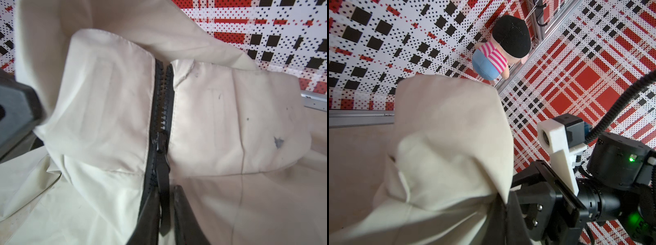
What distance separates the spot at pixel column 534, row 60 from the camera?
625 mm

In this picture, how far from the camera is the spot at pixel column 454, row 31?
343 mm

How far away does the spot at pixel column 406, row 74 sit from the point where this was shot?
361 mm

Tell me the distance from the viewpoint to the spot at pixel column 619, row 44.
490 mm

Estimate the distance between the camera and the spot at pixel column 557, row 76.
588 mm

